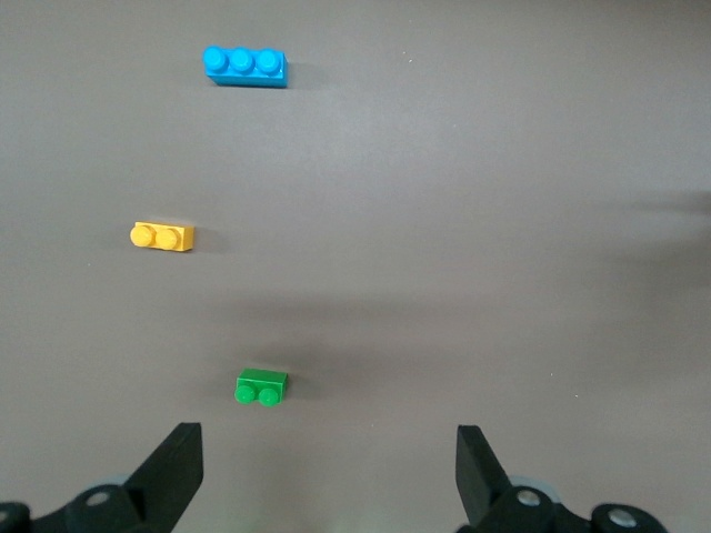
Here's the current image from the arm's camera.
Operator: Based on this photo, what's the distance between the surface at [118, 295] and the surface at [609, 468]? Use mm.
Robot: approx. 780 mm
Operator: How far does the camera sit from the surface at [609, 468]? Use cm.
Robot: approx. 66.5 cm
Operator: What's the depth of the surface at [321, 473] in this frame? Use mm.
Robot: approx. 653 mm
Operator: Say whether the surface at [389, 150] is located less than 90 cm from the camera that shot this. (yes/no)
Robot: yes
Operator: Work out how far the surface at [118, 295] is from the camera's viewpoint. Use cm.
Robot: approx. 60.1 cm
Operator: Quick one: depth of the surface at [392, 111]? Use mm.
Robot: approx. 571 mm
